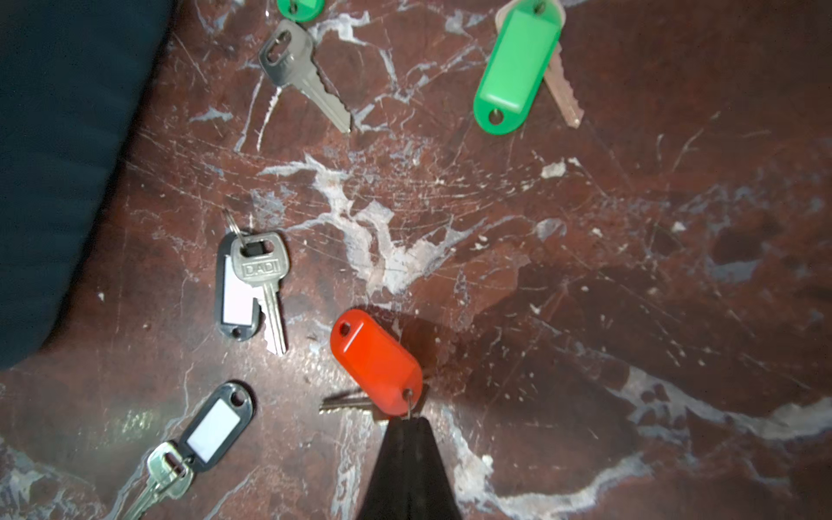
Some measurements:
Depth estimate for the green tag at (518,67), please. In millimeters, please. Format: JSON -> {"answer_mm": 115}
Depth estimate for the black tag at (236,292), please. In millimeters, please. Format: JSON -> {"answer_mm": 137}
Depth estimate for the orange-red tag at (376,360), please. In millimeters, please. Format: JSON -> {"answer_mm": 117}
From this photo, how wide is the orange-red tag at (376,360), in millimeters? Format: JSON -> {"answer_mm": 23}
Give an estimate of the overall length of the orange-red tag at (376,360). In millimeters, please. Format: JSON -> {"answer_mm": 44}
